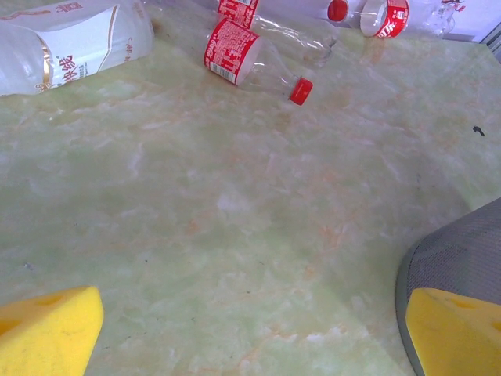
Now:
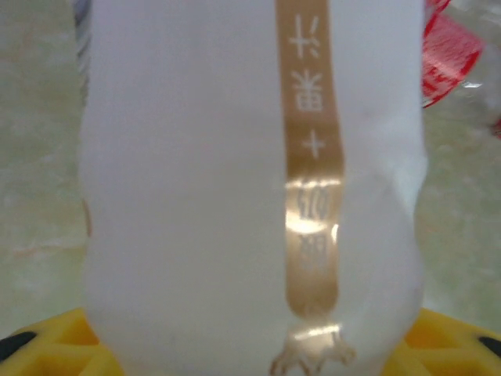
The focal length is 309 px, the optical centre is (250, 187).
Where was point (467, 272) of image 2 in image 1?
[266, 189]
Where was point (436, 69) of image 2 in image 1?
[229, 50]
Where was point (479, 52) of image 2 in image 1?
[253, 40]
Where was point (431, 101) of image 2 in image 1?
[235, 74]
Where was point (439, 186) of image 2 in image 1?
[250, 134]
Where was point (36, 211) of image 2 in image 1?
out of view
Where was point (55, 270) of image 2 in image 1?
out of view
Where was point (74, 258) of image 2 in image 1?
out of view
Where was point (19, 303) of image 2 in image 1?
out of view
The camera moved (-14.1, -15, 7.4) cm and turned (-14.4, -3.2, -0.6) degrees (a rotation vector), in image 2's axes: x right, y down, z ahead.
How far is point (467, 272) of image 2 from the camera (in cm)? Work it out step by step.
Match in image 1: (266, 189)
Lens distortion: small
With the camera's turn undone = (266, 189) rotated by (14.4, 3.2, 0.6) degrees = (285, 110)
Parallax in x = 285 - 467 = -182 px
Pixels from centre = 285 - 250 = 35 px
Depth = (focal length * move right - pixels from centre * move ahead) / parallax = (309 * (-14.1) - 35 * 7.4) / (-182) = (-4356.9 - 259) / (-182) = -4615.9 / (-182) = 25.4 cm
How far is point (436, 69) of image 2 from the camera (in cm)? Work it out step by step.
Match in image 1: (229, 50)
Lens distortion: small
With the camera's turn undone = (229, 50) rotated by (14.4, 3.2, 0.6) degrees = (246, -57)
Parallax in x = 246 - 436 = -190 px
Pixels from centre = 246 - 250 = -4 px
Depth = (focal length * move right - pixels from centre * move ahead) / parallax = (309 * (-14.1) - (-4) * 7.4) / (-190) = (-4356.9 - (-29.6)) / (-190) = -4327.3 / (-190) = 22.8 cm
